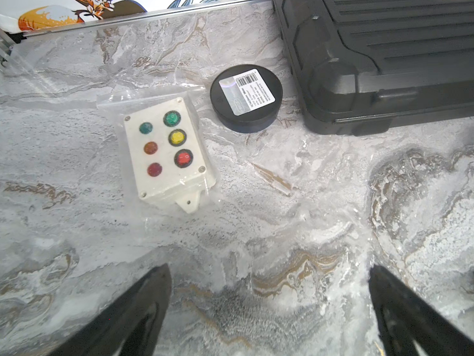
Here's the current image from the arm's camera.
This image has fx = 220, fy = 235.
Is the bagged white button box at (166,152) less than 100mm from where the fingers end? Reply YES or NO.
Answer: NO
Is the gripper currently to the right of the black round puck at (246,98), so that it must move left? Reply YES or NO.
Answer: YES
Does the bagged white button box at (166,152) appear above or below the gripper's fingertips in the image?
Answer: above
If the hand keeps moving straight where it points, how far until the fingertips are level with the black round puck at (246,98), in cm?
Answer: 18
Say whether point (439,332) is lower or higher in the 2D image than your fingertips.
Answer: lower
